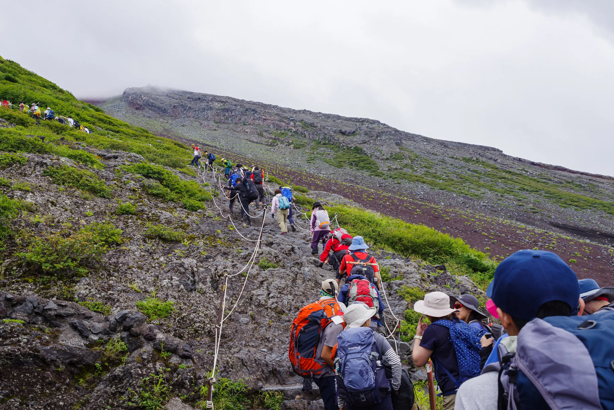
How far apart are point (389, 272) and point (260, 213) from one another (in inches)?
257

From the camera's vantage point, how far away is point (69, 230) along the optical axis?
353 inches

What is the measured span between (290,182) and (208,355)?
30.7m

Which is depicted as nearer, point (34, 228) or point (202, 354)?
point (202, 354)

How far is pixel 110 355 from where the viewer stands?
5.69 meters

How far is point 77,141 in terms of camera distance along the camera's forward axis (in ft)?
62.2

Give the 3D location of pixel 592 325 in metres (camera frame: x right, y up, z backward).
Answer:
(1.03, -0.44, -1.33)

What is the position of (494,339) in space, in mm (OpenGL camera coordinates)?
(1797, -1291, -3485)

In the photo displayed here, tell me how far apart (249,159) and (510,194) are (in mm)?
39657

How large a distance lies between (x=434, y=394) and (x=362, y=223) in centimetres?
1583

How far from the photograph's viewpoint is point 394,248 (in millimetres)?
18338

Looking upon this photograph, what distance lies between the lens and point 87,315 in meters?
6.29

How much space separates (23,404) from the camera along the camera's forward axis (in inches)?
178

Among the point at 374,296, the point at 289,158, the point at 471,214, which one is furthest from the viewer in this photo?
the point at 289,158

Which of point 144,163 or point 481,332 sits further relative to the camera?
point 144,163

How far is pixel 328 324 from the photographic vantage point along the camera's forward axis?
454 cm

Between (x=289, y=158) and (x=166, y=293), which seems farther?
(x=289, y=158)

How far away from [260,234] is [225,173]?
13.4 metres

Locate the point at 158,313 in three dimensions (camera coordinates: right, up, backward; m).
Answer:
(-3.04, -2.22, -7.26)

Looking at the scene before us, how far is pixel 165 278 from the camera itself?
27.9 ft

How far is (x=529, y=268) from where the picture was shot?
1.74m

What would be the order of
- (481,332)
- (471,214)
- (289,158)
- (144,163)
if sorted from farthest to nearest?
(289,158) > (471,214) > (144,163) > (481,332)

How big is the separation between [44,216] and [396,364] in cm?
954
